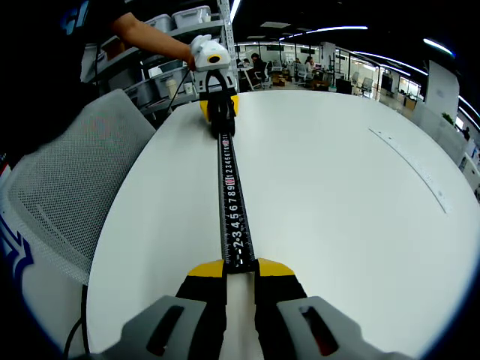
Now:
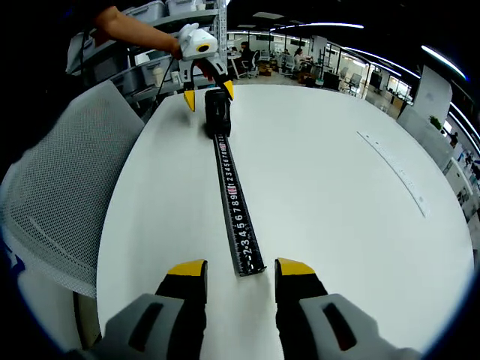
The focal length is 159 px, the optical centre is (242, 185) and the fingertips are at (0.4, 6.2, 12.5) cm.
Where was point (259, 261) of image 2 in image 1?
[251, 255]
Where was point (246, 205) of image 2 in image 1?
[243, 195]
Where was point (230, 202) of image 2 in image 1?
[226, 192]
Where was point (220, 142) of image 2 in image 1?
[223, 140]
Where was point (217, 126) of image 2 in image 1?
[221, 125]
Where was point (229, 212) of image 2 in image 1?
[223, 203]
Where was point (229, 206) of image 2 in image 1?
[224, 197]
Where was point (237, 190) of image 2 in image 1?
[235, 181]
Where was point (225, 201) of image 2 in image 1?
[221, 192]
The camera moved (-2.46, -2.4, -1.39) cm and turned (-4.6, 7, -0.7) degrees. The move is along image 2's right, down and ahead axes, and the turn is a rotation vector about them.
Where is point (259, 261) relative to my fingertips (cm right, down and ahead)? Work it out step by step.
Match in image 1: (251, 255)
Lens distortion: small
With the camera's turn undone = (251, 255) rotated by (4.6, -7, 0.7) degrees = (231, 240)
Shift in x = 231 − 259 = -28 px
Pixels from centre = 231 − 242 = -11 px
Depth = (focal length × move right − pixels from centre × move ahead) / shift = (159 × (-2.46) − (-11) × (-1.39)) / (-28) = (-391.14 − 15.29) / (-28) = -406.43 / (-28) = 14.5 cm
Right of the camera ≈ 1.7 cm
Down from the camera ≈ 7.6 cm
Offset = (right, down, depth) − fingertips = (1.7, 7.6, 14.5) − (0.4, 6.2, 12.5) = (1.3, 1.4, 2.0) cm
Would closing now pinch that exact spot? no
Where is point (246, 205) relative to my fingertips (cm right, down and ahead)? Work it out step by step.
Match in image 1: (243, 195)
Lens distortion: small
With the camera's turn undone = (243, 195) rotated by (4.6, -7, 0.7) degrees = (223, 182)
Shift in x = 223 − 246 = -23 px
Pixels from centre = 223 − 242 = -19 px
Depth = (focal length × move right − pixels from centre × move ahead) / shift = (159 × (-2.46) − (-19) × (-1.39)) / (-23) = (-391.14 − 26.41) / (-23) = -417.55 / (-23) = 18.2 cm
Right of the camera = (x − centre x) × depth / focal length = (246 − 242) × 18.2 / 159 = 0.5 cm
Down from the camera = (y − centre y) × depth / focal length = (205 − 185) × 18.2 / 159 = 2.3 cm
Offset = (right, down, depth) − fingertips = (0.5, 2.3, 18.2) − (0.4, 6.2, 12.5) = (0.1, -3.9, 5.7) cm
Would closing now pinch that exact spot? no
